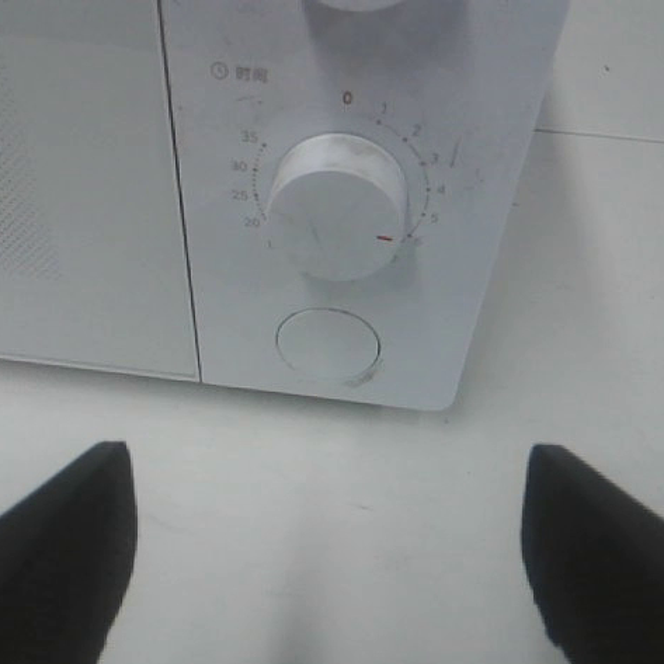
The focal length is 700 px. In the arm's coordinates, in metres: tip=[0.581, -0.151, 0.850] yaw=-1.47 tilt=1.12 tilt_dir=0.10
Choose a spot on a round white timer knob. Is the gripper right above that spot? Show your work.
Round white timer knob: at (336, 208)
Where the gripper would land: below the picture
Offset right in the picture ~ 0.002 m
Offset up in the picture ~ 0.083 m
Picture right, in the arm's axes = (cos(yaw), sin(yaw)) = (cos(-1.47), sin(-1.47)) = (0.101, -0.995)
Picture up, in the arm's axes = (-sin(yaw), cos(yaw)) = (0.995, 0.101)
Move = offset right * picture right + offset up * picture up = 0.002 * (0.101, -0.995) + 0.083 * (0.995, 0.101) = (0.083, 0.006) m
Target = tip + move = (0.581, -0.151) + (0.083, 0.006) = (0.664, -0.145) m
Distance to move = sqrt(0.083**2 + 0.006**2) = 0.083 m
Lined up (within 0.02 m)? 0.083 >= 0.02, so no
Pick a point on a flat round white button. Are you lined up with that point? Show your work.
Flat round white button: at (330, 347)
Where the gripper would land: below the picture
Offset right in the picture ~ 0.004 m
Offset up in the picture ~ 0.096 m
Picture right, in the arm's axes = (cos(yaw), sin(yaw)) = (cos(-1.47), sin(-1.47)) = (0.101, -0.995)
Picture up, in the arm's axes = (-sin(yaw), cos(yaw)) = (0.995, 0.101)
Move = offset right * picture right + offset up * picture up = 0.004 * (0.101, -0.995) + 0.096 * (0.995, 0.101) = (0.096, 0.006) m
Target = tip + move = (0.581, -0.151) + (0.096, 0.006) = (0.677, -0.145) m
Distance to move = sqrt(0.096**2 + 0.006**2) = 0.096 m
Lined up (within 0.02 m)? 0.096 >= 0.02, so no
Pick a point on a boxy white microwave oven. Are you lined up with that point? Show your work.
Boxy white microwave oven: at (499, 125)
Where the gripper would land: below the picture
Offset right in the picture ~ 0.043 m
Offset up in the picture ~ 0.095 m
Picture right, in the arm's axes = (cos(yaw), sin(yaw)) = (cos(-1.47), sin(-1.47)) = (0.101, -0.995)
Picture up, in the arm's axes = (-sin(yaw), cos(yaw)) = (0.995, 0.101)
Move = offset right * picture right + offset up * picture up = 0.043 * (0.101, -0.995) + 0.095 * (0.995, 0.101) = (0.099, -0.033) m
Target = tip + move = (0.581, -0.151) + (0.099, -0.033) = (0.680, -0.184) m
Distance to move = sqrt(0.099**2 + (-0.033)**2) = 0.104 m
Lined up (within 0.02 m)? 0.104 >= 0.02, so no
